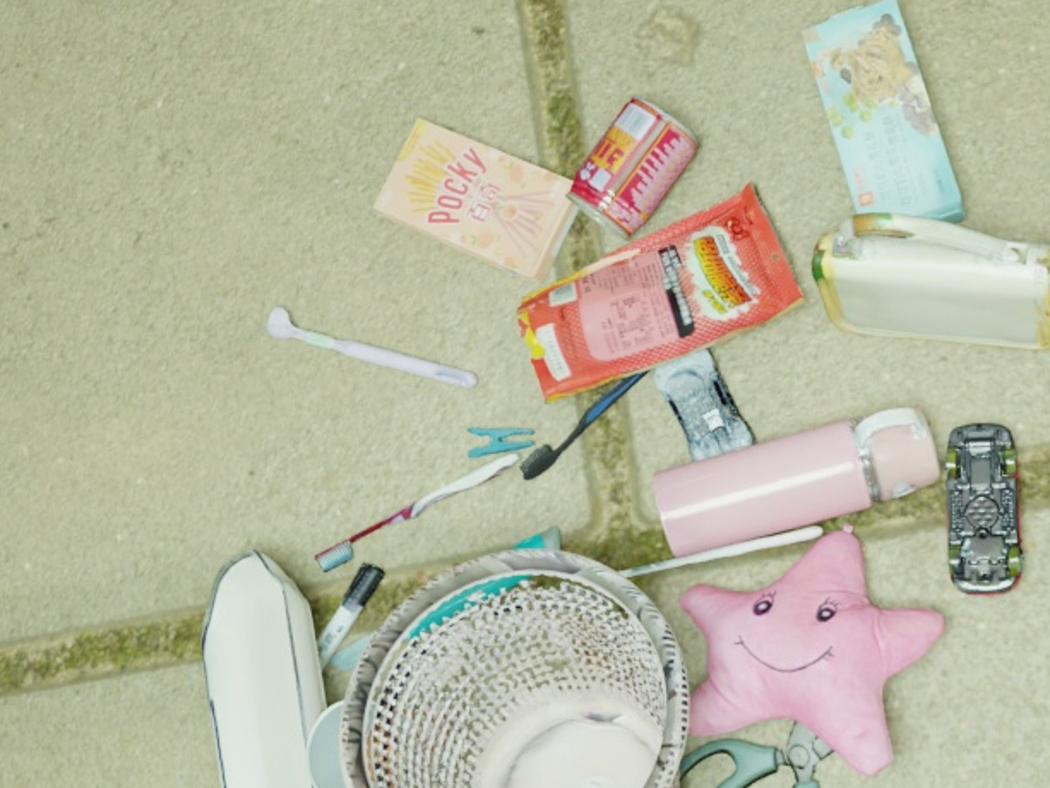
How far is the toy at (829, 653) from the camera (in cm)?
110.0
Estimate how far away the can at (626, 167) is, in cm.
120.6
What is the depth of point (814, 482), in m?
1.079
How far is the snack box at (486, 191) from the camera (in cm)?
126.1
